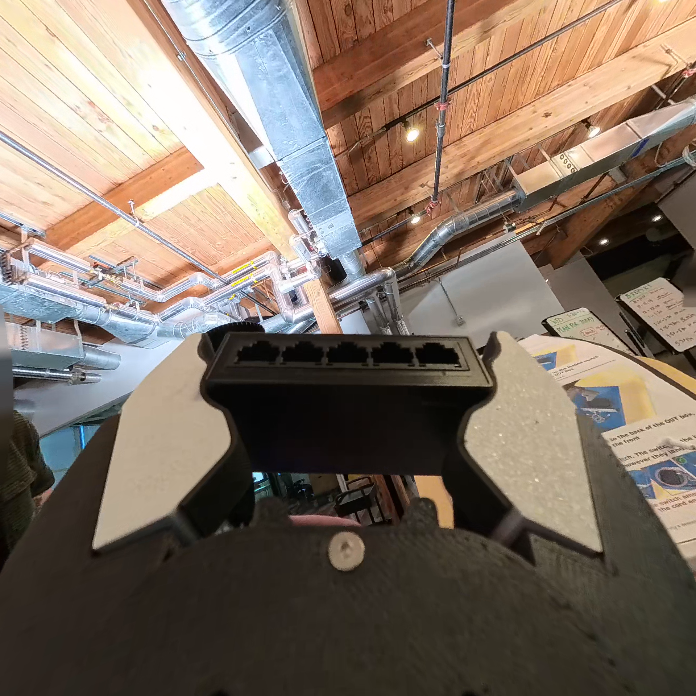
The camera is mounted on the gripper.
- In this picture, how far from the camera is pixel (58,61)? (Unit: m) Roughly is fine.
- 1.59 metres
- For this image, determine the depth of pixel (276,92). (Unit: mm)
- 1331 millimetres
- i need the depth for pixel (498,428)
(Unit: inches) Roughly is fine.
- 3 inches
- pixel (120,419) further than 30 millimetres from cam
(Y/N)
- Y
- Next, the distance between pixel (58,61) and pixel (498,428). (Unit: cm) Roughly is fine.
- 272 centimetres
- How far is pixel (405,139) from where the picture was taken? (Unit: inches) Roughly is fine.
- 112 inches
